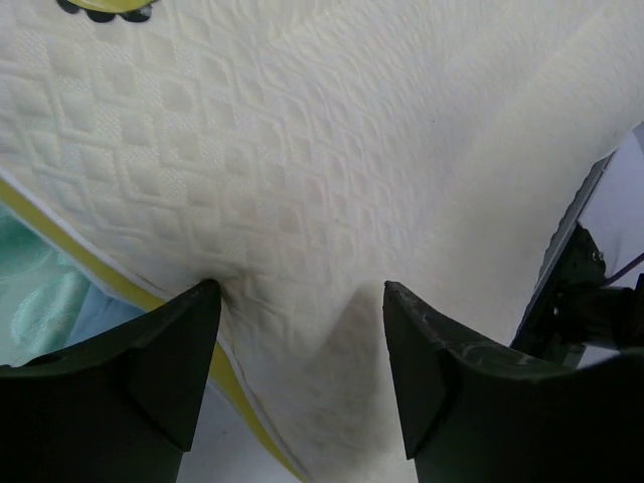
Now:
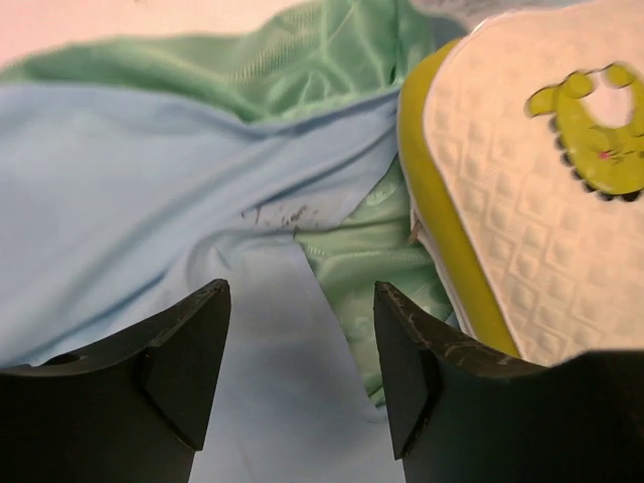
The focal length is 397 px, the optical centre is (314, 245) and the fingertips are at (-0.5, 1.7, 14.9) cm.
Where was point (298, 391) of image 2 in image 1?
out of view
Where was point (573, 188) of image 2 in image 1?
[44, 9]
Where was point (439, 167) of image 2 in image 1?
out of view
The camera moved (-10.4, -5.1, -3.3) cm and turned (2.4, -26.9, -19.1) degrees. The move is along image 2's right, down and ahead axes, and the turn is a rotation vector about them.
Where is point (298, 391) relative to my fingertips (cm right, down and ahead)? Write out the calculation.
In image 1: out of view, so can't triangulate
Estimated depth ~ 24.3 cm
Right of the camera = (x - centre x) * depth / focal length = (298 - 314) * 24.3 / 397 = -1.0 cm
Down from the camera = (y - centre y) * depth / focal length = (391 - 245) * 24.3 / 397 = 8.9 cm
From the fingertips = (right, down, depth) - fingertips = (-1.0, 8.9, 24.3) - (-0.5, 1.7, 14.9) = (-0.5, 7.2, 9.4) cm
If I closed now, would that point be between the fingertips? no
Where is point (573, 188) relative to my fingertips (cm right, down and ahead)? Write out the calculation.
In image 1: (44, 9)
Lens distortion: small
Without the rotation = (44, 9) rotated by (-2.4, 26.9, 19.1) degrees = (334, 24)
Shift in x = 334 - 573 = -239 px
Pixels from centre = 334 - 314 = 20 px
Depth = (focal length * move right - pixels from centre * move ahead) / shift = (397 * (-10.4) - 20 * (-3.3)) / (-239) = (-4128.8 - (-66)) / (-239) = -4062.8 / (-239) = 17.0 cm
Right of the camera = (x - centre x) * depth / focal length = (573 - 314) * 17.0 / 397 = 11.1 cm
Down from the camera = (y - centre y) * depth / focal length = (188 - 245) * 17.0 / 397 = -2.4 cm
From the fingertips = (right, down, depth) - fingertips = (11.1, -2.4, 17.0) - (-0.5, 1.7, 14.9) = (11.6, -4.1, 2.1) cm
If I closed now, would that point be between the fingertips? no
